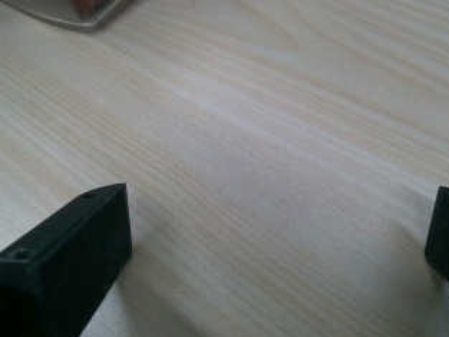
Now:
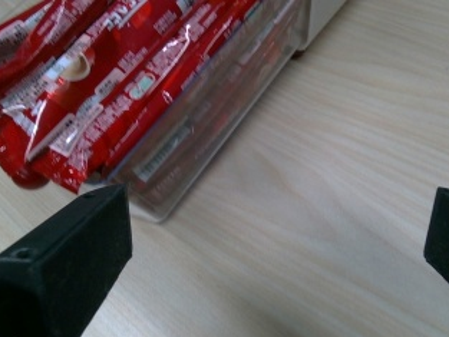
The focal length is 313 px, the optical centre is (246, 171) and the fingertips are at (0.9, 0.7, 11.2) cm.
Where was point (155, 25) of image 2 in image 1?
out of view
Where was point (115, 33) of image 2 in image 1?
out of view
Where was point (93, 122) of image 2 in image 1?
out of view
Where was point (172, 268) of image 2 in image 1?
[102, 74]
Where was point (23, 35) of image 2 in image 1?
out of view
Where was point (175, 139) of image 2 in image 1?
out of view
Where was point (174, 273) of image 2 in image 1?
[104, 78]
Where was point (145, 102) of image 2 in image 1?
out of view
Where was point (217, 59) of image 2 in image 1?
out of view
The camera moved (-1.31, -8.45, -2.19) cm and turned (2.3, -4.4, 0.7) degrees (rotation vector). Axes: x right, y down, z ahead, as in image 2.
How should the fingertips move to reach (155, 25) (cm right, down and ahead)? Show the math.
Match in image 1: out of view, so can't triangulate
Depth ≈ 14.7 cm
Right of the camera = (x − centre x) × depth ÷ focal length = (155 − 246) × 14.7 ÷ 313 = -4.3 cm
Down from the camera = (y − centre y) × depth ÷ focal length = (25 − 171) × 14.7 ÷ 313 = -6.9 cm
From the fingertips = (right, down, depth) − fingertips = (-4.3, -6.9, 14.7) − (0.9, 0.7, 11.2) = (-5.2, -7.6, 3.5) cm
Between the fingers? no
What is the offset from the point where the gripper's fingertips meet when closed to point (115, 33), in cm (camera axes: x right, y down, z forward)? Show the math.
Match in image 1: out of view, so can't triangulate
Depth ≈ 14.2 cm
Right of the camera ≈ -6.0 cm
Down from the camera ≈ -6.4 cm
From the fingertips = (right, down, depth) − fingertips = (-6.0, -6.4, 14.2) − (0.9, 0.7, 11.2) = (-6.9, -7.1, 3.0) cm
Between the fingers? no
